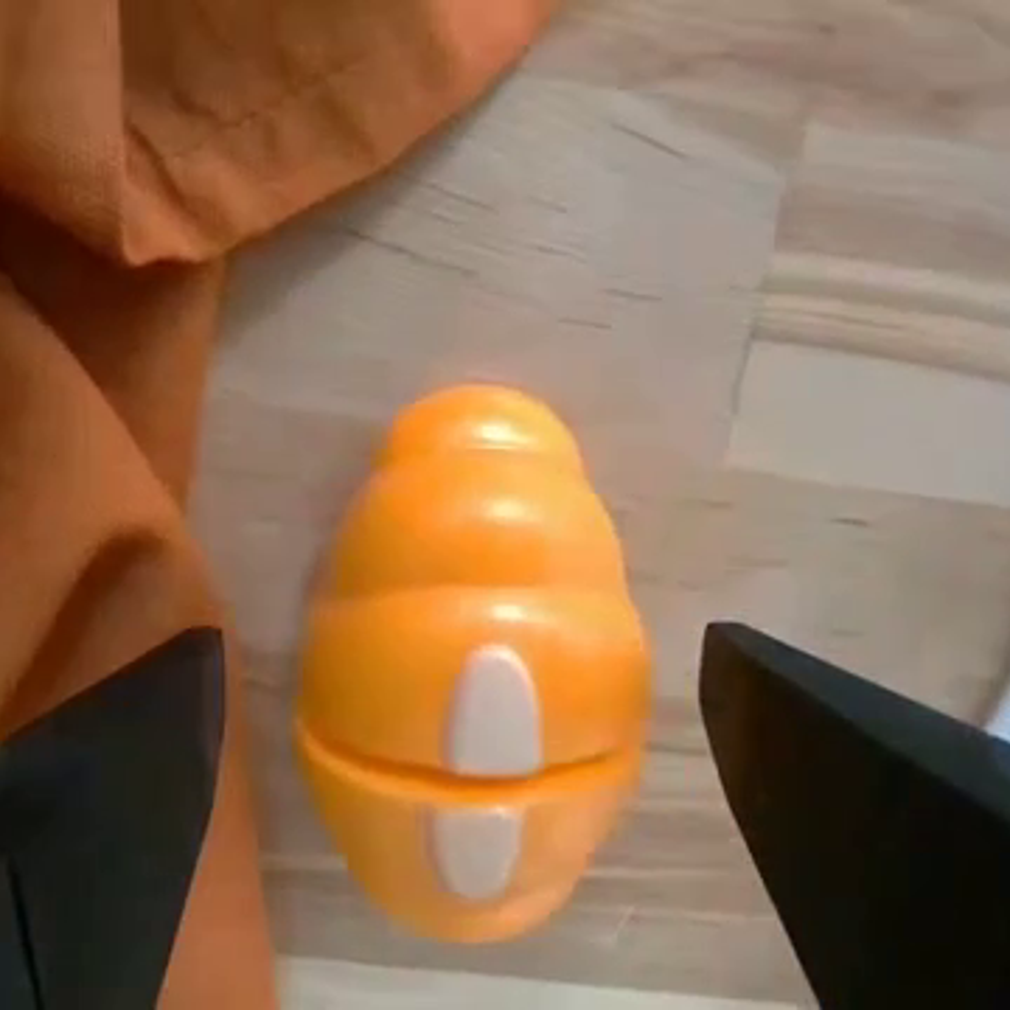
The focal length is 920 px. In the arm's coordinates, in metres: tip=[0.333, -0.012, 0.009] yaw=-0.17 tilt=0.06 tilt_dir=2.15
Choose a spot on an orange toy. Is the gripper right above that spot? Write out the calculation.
Orange toy: pixel (472, 705)
Spot straight below the gripper: (478, 659)
Offset right in the image ≈ -0.001 m
Offset up in the image ≈ 0.003 m
Image right, in the arm's axes = (cos(yaw), sin(yaw)) = (cos(-0.17), sin(-0.17)) = (0.986, -0.169)
Image up, in the arm's axes = (-sin(yaw), cos(yaw)) = (0.169, 0.986)
Move = offset right × image right + offset up × image up = -0.001 × (0.986, -0.169) + 0.003 × (0.169, 0.986) = (0.000, 0.003) m
Target = tip + move = (0.333, -0.012) + (0.000, 0.003) = (0.333, -0.009) m
Distance to move = √(0.000² + 0.003²) = 0.003 m
Lined up (within 0.02 m)? 0.003 < 0.02, so yes
